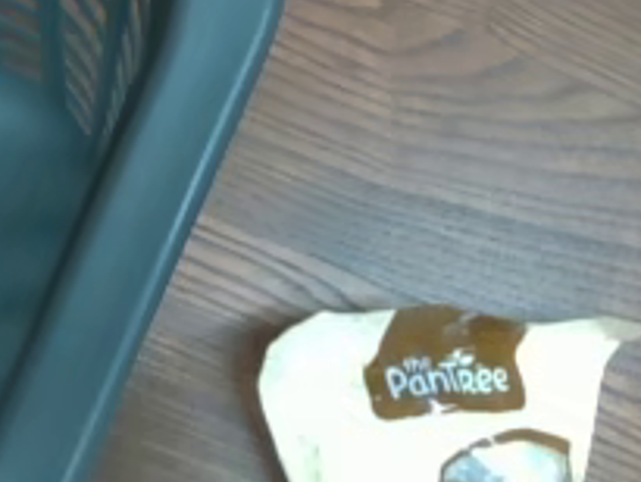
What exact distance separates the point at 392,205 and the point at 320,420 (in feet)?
0.360

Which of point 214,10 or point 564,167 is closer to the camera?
point 214,10

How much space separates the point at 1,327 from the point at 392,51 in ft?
0.671

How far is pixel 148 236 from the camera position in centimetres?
15.5

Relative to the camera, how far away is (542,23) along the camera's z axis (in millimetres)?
469

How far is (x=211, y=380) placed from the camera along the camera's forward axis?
0.429m

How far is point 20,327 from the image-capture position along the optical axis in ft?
1.312

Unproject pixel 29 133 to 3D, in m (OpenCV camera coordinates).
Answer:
(-0.115, -0.042, 0.407)

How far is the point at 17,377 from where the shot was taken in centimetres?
15.0

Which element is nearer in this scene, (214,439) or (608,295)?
(214,439)

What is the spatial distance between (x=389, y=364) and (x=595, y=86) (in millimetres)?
172

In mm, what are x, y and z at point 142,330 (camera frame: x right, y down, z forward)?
(-27, 14, 155)

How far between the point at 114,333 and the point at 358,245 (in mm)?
297

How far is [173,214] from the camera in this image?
15.6 centimetres

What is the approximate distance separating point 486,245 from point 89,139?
0.581 feet

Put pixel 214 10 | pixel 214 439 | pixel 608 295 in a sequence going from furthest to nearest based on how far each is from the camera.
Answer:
pixel 608 295 > pixel 214 439 > pixel 214 10

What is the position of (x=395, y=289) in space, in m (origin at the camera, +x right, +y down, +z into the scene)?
(0.033, 0.022, 0.445)

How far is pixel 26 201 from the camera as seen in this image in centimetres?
40.4

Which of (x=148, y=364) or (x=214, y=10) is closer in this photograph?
(x=214, y=10)

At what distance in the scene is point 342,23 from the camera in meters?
0.456

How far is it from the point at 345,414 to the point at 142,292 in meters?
0.244

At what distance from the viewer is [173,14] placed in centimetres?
16.1

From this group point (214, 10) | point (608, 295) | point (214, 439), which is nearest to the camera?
point (214, 10)
